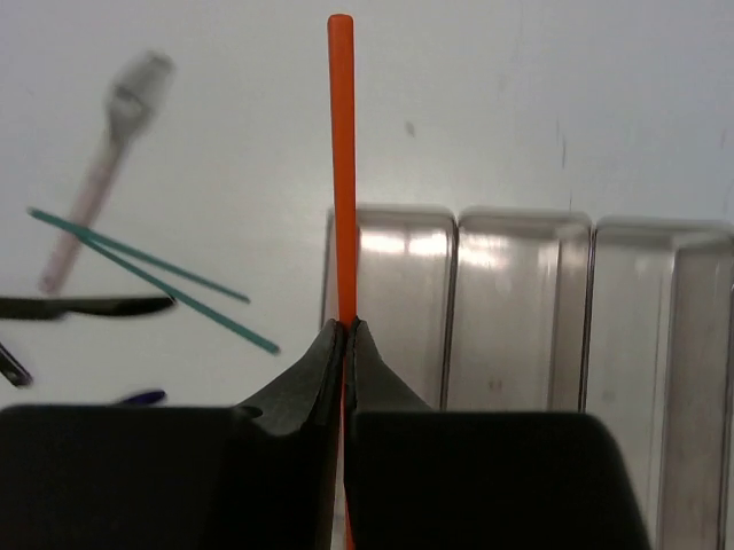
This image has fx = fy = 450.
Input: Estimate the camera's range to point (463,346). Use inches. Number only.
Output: 13.1
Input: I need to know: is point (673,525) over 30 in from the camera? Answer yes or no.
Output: No
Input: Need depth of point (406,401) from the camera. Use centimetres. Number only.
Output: 8.3
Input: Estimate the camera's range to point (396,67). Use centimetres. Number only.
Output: 34.5
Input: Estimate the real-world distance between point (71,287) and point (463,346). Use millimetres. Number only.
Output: 324
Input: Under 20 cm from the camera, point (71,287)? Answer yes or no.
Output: No
